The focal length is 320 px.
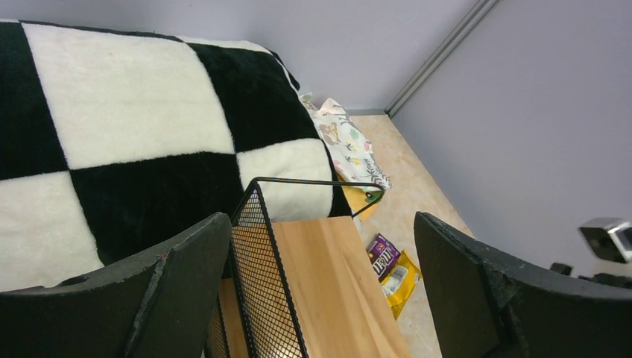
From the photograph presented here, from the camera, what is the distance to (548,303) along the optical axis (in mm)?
61

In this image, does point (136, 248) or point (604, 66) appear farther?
point (604, 66)

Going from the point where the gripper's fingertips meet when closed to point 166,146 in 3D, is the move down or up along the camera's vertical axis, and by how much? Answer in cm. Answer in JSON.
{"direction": "up", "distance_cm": 5.0}

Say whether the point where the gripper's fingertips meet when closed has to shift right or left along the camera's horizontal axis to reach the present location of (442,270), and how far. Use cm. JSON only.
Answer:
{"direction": "right", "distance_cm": 4.3}

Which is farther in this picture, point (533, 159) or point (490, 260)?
point (533, 159)

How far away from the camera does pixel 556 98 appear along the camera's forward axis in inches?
27.30

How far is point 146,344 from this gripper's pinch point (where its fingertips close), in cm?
8.6

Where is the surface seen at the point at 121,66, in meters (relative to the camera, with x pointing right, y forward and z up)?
(-0.190, 0.303, 0.107)

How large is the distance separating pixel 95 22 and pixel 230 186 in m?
0.294

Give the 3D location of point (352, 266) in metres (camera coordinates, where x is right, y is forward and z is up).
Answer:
(0.034, 0.349, -0.095)

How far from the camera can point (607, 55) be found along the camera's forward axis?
2.051 feet

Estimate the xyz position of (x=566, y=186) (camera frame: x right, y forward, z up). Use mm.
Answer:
(541, 704, -17)

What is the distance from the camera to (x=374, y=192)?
2.240 feet

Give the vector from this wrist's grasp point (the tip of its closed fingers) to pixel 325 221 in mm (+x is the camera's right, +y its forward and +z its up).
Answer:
(4, 217, -28)

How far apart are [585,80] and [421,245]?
756 mm

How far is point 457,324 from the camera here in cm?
10.2

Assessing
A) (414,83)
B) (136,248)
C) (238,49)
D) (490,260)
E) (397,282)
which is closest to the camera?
(490,260)

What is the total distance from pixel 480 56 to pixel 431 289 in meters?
0.833

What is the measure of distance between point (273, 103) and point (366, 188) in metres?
0.315

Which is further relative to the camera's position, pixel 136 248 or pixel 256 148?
pixel 256 148

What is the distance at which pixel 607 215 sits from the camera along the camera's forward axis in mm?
659

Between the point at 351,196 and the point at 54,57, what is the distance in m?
0.497

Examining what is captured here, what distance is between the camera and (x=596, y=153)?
2.157 feet

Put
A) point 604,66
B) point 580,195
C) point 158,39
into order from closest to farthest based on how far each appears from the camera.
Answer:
point 158,39
point 604,66
point 580,195

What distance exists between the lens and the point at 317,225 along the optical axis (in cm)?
35.7

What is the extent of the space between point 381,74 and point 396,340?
66.7cm

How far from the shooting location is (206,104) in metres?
0.344
